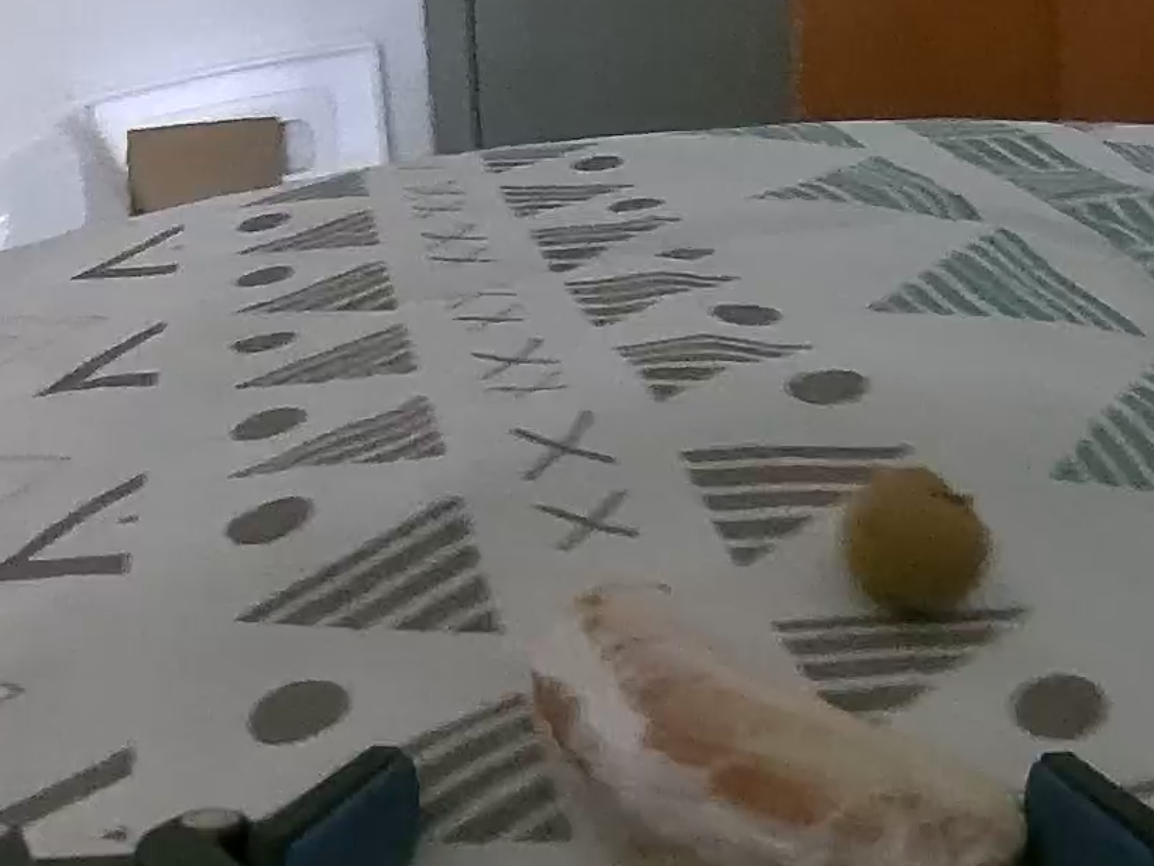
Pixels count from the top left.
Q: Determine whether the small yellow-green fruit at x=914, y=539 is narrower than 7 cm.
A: yes
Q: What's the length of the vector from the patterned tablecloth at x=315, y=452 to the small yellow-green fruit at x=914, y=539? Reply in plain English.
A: Approximately 13.0 cm.
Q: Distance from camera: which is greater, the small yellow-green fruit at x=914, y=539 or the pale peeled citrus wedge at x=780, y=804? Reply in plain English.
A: My answer is the small yellow-green fruit.
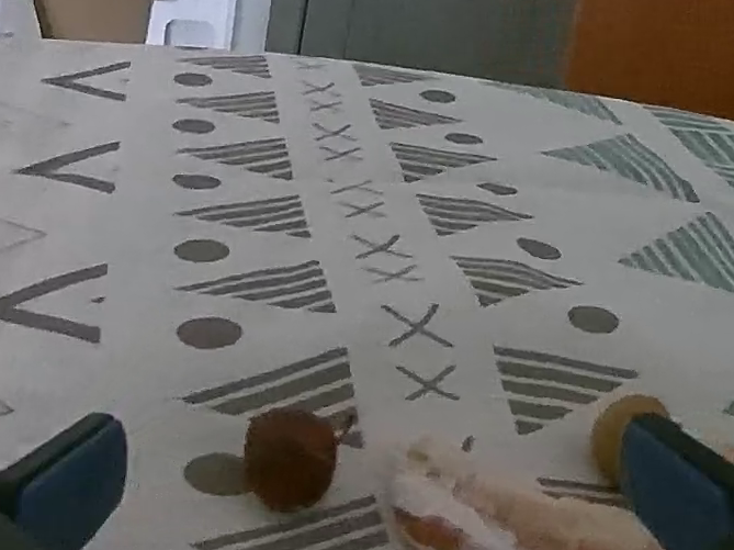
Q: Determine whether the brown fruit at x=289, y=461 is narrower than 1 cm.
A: no
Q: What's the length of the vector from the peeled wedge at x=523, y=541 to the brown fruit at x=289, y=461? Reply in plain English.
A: Approximately 5.8 cm.
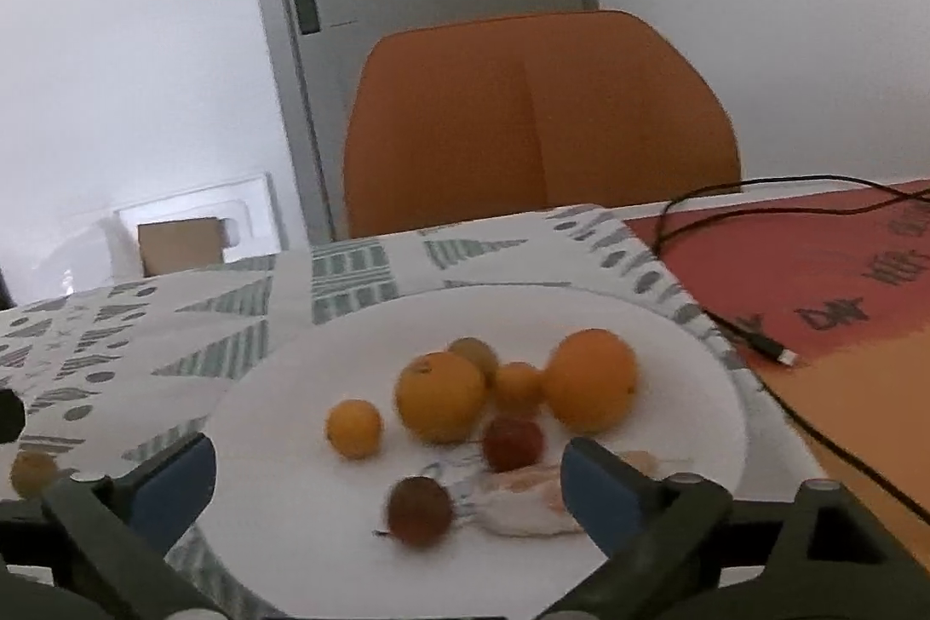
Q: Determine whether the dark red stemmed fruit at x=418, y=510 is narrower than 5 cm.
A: yes
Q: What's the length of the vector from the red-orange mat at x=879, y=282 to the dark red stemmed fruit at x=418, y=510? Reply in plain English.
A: Approximately 33.4 cm.
